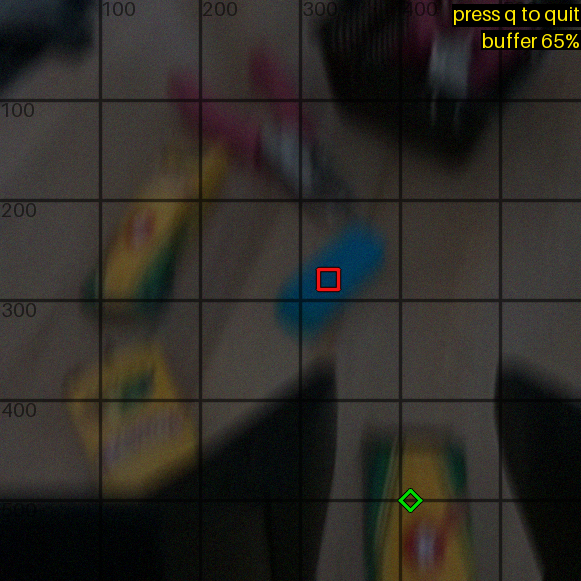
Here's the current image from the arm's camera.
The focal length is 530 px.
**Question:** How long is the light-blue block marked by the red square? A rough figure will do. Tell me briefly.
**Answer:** 6 centimeters or so.

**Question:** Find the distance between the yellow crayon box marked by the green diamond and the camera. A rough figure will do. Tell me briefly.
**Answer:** Estimated at 18 centimeters.

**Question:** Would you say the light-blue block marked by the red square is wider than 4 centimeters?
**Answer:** no

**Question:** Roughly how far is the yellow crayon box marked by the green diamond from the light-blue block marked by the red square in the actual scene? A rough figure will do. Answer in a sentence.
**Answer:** They're about 10 centimeters apart.

